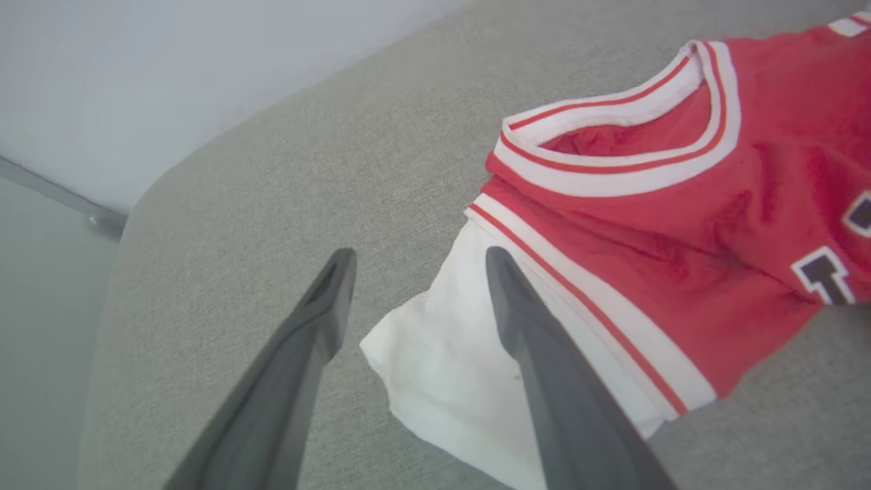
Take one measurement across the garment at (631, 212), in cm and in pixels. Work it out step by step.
Real size ~ 15.2 cm
Edges: (575, 100), (723, 396)
Size in the image = sqrt((723 - 575)**2 + (396 - 100)**2) = 331 px
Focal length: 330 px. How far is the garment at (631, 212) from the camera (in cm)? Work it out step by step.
Distance from the camera = focal length * real size / size in the image = 330 * 15.2 / 331 = 15.2 cm
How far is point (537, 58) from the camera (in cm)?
25.4
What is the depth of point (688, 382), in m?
0.118
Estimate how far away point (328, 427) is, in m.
0.177
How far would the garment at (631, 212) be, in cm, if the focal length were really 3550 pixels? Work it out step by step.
Distance from the camera = focal length * real size / size in the image = 3550 * 15.2 / 331 = 163.0 cm
